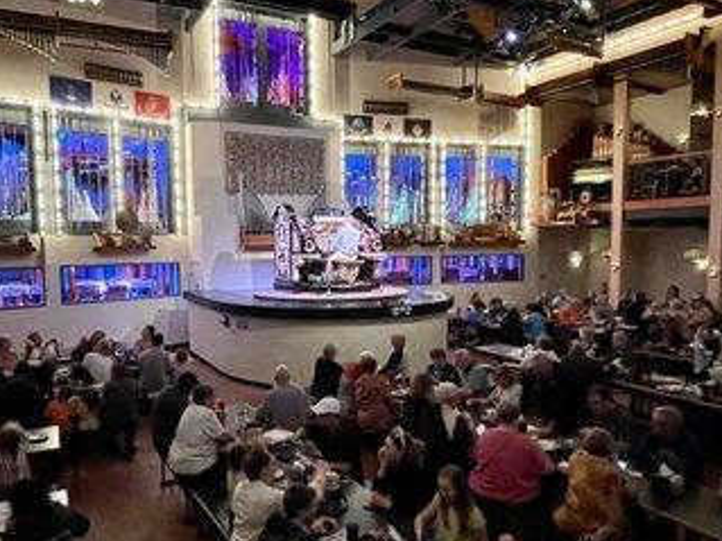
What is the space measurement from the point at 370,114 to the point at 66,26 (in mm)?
7382

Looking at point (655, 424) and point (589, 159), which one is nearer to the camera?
point (655, 424)

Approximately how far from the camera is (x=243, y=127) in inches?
496

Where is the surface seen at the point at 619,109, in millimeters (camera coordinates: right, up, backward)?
(5955, 3728, -14320)

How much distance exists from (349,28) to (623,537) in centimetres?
1259

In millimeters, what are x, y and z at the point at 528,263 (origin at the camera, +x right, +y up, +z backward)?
(4618, 169, -16797)

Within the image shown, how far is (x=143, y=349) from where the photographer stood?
8496 mm

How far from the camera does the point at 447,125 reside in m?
16.1

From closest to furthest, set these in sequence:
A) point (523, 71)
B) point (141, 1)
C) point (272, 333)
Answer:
point (272, 333) → point (141, 1) → point (523, 71)

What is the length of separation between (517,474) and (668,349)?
19.7 feet

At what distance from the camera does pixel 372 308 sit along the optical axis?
30.1 ft

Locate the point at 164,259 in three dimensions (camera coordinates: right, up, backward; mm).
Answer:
(-4152, 233, -11965)

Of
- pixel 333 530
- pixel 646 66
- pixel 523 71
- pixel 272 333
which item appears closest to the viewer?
pixel 333 530

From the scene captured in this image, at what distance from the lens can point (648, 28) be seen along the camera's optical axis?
13327 mm

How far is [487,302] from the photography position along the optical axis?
644 inches

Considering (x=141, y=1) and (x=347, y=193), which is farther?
(x=347, y=193)

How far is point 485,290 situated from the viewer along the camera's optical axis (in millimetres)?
16495

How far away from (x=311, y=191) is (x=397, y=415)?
8.36 meters

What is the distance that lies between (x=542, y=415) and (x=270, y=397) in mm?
3295

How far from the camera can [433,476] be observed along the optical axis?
177 inches

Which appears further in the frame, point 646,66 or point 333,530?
point 646,66

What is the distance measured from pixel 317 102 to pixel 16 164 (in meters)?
6.57

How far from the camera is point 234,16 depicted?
12525 mm
